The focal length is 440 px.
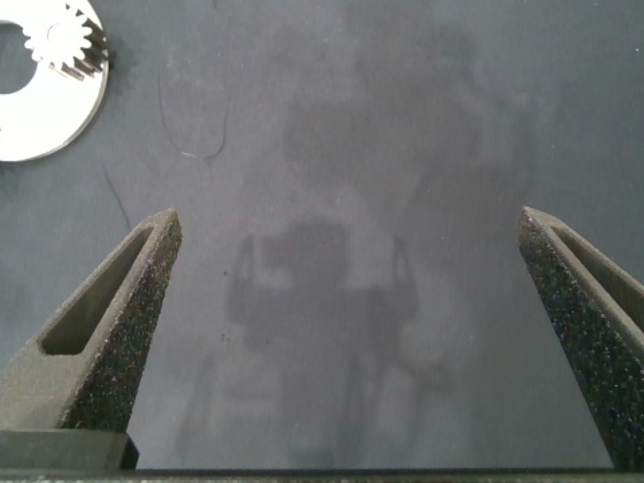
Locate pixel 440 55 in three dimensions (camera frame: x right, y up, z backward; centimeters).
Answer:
(8.2, 12.9, -30.4)

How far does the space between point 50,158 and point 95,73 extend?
0.225ft

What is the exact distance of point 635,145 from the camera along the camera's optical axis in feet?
1.025

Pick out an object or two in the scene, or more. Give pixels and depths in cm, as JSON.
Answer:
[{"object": "white disc", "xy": [48, 114], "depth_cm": 28.8}]

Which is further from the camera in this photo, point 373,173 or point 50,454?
point 373,173

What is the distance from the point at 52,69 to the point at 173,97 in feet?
0.242

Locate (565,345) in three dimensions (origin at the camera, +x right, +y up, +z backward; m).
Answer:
(0.056, -0.024, -0.102)

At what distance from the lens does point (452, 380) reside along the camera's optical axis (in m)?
0.316

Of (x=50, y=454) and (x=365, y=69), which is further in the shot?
(x=365, y=69)

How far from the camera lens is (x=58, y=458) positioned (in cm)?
5.9

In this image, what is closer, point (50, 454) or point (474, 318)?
point (50, 454)

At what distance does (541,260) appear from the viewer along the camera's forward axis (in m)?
0.114

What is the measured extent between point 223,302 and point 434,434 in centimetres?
17.9

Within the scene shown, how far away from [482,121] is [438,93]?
0.121 ft

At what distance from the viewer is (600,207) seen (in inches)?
12.34

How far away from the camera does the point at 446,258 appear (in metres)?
0.311

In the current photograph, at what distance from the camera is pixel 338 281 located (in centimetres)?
30.9

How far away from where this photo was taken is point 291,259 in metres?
0.307
